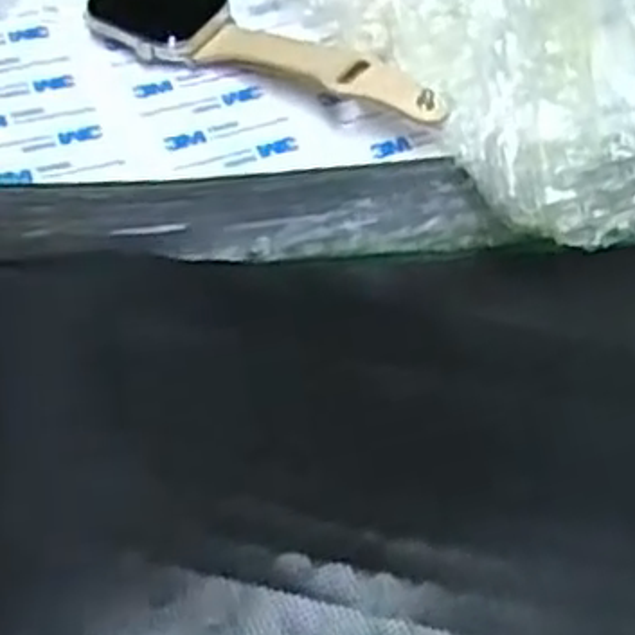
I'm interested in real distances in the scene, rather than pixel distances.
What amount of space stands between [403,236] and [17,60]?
5.43 inches

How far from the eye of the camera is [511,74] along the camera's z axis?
0.312 m

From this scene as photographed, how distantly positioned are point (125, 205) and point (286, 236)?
0.162 feet

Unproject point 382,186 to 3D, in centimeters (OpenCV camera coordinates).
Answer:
(2.0, -4.1, 32.9)

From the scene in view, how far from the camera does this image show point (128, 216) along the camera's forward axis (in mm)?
329

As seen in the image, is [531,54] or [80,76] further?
[80,76]

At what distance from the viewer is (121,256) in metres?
0.337

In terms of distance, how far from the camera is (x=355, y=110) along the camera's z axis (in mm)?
334

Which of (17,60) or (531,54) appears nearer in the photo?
(531,54)

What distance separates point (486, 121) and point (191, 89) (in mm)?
98

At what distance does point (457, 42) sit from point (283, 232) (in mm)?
81

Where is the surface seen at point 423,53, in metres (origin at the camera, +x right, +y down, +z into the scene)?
(0.033, -0.084, 0.333)

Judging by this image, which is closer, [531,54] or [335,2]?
[531,54]

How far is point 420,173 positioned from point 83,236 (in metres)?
0.103

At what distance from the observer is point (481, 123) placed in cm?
31.5

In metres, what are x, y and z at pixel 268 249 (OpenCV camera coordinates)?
(-0.015, -0.022, 0.340)

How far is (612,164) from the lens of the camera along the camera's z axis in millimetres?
310

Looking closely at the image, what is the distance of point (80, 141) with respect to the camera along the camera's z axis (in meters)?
0.330

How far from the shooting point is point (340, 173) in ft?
1.069

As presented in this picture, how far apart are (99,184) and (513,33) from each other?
0.131 metres

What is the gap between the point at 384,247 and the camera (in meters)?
0.345
